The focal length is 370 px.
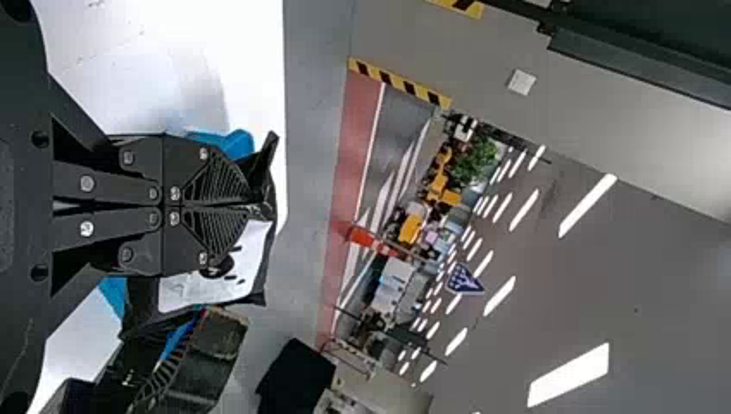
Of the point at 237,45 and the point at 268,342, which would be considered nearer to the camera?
the point at 237,45

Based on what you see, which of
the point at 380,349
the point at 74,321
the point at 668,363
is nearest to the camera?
the point at 74,321

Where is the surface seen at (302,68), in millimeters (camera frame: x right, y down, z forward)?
(-375, -816, 2206)

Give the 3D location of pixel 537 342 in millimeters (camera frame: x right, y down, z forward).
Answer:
(1872, 1499, 4059)

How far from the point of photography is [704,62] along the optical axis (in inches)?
47.10

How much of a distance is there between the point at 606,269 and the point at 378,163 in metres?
2.855

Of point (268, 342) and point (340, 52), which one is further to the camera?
point (268, 342)

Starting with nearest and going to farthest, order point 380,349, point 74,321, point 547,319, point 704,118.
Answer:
point 74,321 → point 704,118 → point 547,319 → point 380,349

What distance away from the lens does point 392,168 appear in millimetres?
5976

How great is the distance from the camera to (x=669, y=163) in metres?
2.142

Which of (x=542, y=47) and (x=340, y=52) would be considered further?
(x=340, y=52)

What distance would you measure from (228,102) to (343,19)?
6.977ft

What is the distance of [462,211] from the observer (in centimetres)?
1126.1

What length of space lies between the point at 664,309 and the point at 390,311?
267.58 inches

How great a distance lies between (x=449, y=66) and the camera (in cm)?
236.7

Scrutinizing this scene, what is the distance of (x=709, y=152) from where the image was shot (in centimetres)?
202.0

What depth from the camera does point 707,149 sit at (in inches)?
79.18

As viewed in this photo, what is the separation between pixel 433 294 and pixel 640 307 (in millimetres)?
7233

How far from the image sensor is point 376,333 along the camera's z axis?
8.724m

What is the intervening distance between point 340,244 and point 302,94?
302.7cm

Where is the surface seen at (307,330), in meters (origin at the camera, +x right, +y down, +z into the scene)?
(-0.871, 1.869, 5.579)

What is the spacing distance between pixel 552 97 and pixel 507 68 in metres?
0.319

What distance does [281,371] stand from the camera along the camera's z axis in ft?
14.344
